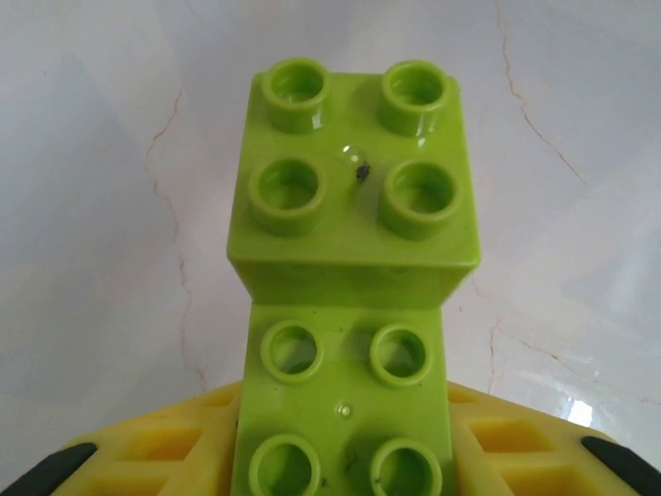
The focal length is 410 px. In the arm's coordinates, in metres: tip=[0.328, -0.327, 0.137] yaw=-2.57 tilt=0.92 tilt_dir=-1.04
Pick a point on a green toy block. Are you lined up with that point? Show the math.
Green toy block: at (356, 238)
Spot straight below the gripper: (337, 398)
Error right in the image ~ 0.001 m
Error up in the image ~ 0.016 m
Image right, in the arm's axes = (cos(yaw), sin(yaw)) = (cos(-2.57), sin(-2.57)) = (-0.841, -0.541)
Image up, in the arm's axes = (-sin(yaw), cos(yaw)) = (0.541, -0.841)
Move = error right * image right + error up * image up = 0.001 * (-0.841, -0.541) + 0.016 * (0.541, -0.841) = (0.008, -0.014) m
Goal = tip + move = (0.328, -0.327) + (0.008, -0.014) = (0.336, -0.341) m
Length of the move = sqrt(0.008**2 + (-0.014)**2) = 0.016 m
Lined up (within 0.02 m)? 0.016 < 0.02, so yes
